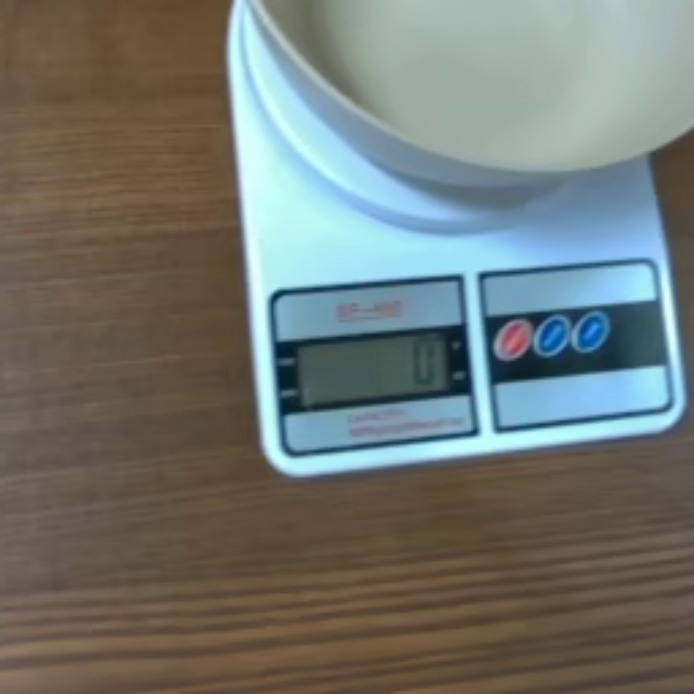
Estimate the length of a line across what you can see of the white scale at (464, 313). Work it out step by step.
Real size ~ 15.0 cm
Edges: (246, 240), (657, 204)
Size in the image = sqrt((657 - 246)**2 + (240 - 204)**2) = 413 px
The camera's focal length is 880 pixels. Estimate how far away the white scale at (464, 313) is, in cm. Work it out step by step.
Distance = focal length * real size / size in the image = 880 * 15.0 / 413 = 32.0 cm
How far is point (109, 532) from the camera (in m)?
0.293
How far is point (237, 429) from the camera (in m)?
0.306
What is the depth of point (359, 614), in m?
0.299
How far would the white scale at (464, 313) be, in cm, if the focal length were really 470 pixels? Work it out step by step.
Distance = focal length * real size / size in the image = 470 * 15.0 / 413 = 17.1 cm
